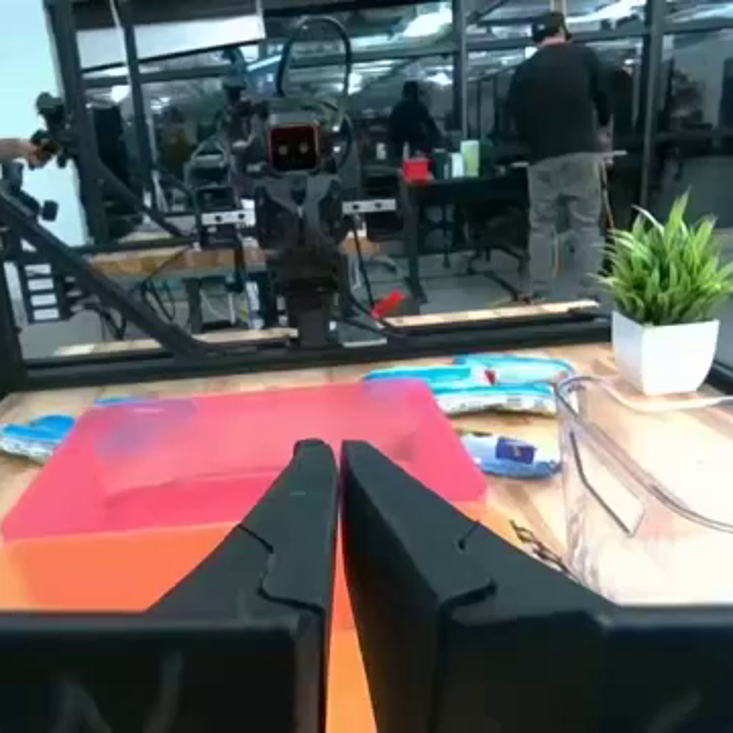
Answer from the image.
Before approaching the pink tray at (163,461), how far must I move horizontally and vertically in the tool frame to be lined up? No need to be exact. left by 11 centimetres, then down by 20 centimetres
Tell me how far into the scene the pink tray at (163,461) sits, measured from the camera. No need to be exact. about 52 centimetres
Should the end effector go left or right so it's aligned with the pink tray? left
